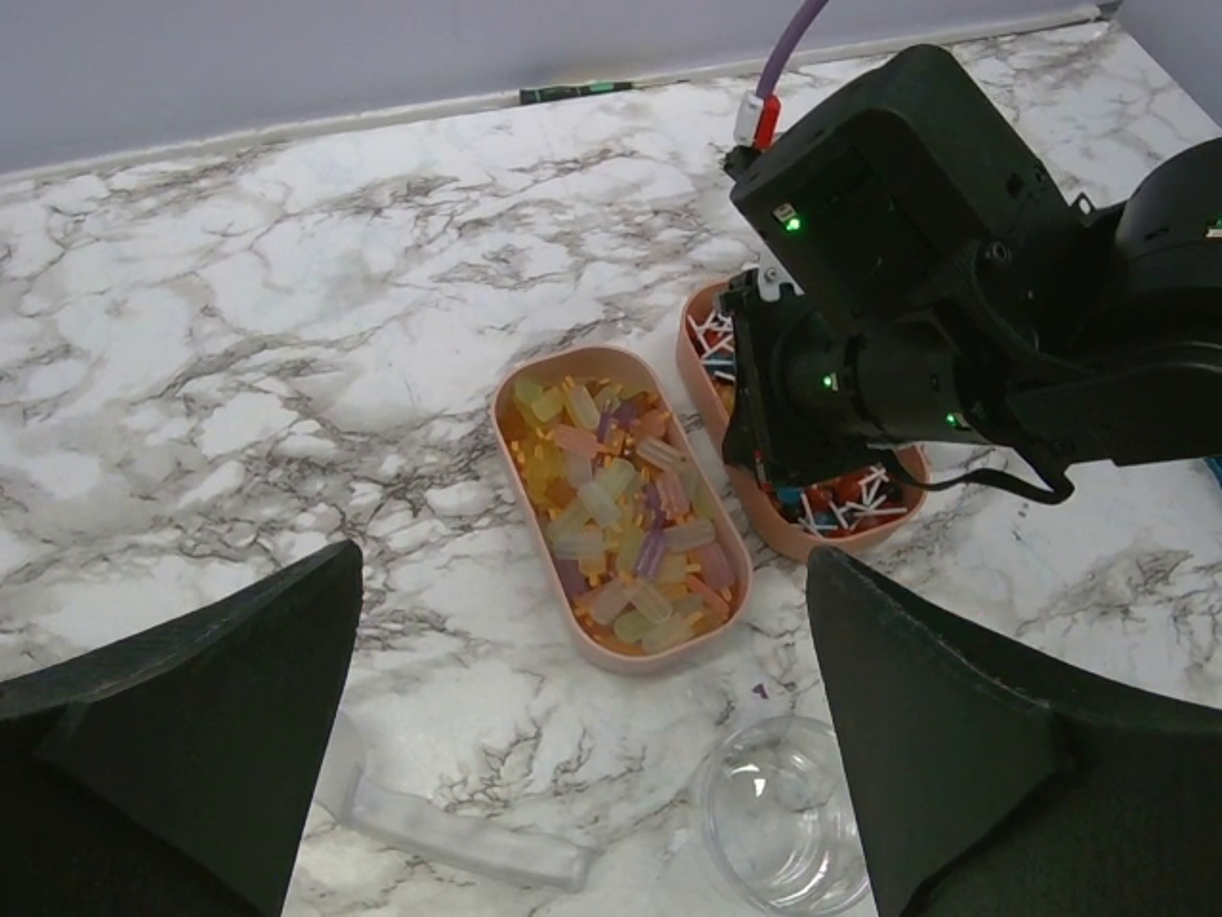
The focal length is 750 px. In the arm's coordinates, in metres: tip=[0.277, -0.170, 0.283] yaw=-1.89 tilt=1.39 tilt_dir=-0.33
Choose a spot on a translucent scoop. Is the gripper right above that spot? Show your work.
Translucent scoop: at (472, 845)
Spot straight below the gripper: (569, 765)
Error right in the picture ≈ -0.047 m
Error up in the picture ≈ -0.038 m
Picture right, in the arm's axes = (cos(yaw), sin(yaw)) = (cos(-1.89), sin(-1.89)) = (-0.314, -0.949)
Picture up, in the arm's axes = (-sin(yaw), cos(yaw)) = (0.949, -0.314)
Move = error right * picture right + error up * picture up = -0.047 * (-0.314, -0.949) + (-0.038) * (0.949, -0.314) = (-0.021, 0.057) m
Goal = tip + move = (0.277, -0.170) + (-0.021, 0.057) = (0.256, -0.113) m
Length of the move = sqrt((-0.021)^2 + 0.057^2) = 0.061 m
Lined up (within 0.02 m)? 0.061 >= 0.02, so no
